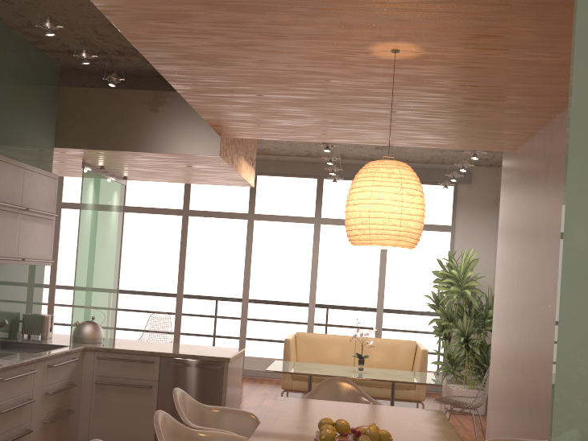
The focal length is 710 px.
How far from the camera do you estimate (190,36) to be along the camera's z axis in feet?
12.3

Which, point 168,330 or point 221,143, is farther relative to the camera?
point 168,330

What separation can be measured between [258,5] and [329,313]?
7.78 m

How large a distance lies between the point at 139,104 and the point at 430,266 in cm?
555

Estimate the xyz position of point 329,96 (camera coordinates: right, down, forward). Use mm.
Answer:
(234, -823, 4803)

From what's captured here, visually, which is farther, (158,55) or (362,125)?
(362,125)

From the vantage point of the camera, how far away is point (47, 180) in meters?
5.65

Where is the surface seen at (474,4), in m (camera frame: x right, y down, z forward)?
(0.77, -0.92, 3.09)

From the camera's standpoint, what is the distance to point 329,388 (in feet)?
16.8

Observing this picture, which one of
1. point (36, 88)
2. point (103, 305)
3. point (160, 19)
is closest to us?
point (160, 19)

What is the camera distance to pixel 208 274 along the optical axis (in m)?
10.9

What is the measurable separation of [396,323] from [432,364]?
79cm

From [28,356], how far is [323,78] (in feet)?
9.02

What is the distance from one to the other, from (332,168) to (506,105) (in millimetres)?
4526

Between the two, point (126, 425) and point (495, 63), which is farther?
point (126, 425)

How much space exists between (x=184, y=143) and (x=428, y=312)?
541cm

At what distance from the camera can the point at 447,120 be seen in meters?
5.24

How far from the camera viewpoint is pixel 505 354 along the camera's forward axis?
592cm

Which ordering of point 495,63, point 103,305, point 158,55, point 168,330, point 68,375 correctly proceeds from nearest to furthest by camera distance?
point 495,63 → point 158,55 → point 68,375 → point 103,305 → point 168,330

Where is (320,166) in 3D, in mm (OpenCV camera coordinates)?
(407, -816, 10798)

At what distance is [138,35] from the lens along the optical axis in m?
3.80

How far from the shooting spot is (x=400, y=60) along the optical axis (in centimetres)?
393

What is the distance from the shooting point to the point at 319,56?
396 cm
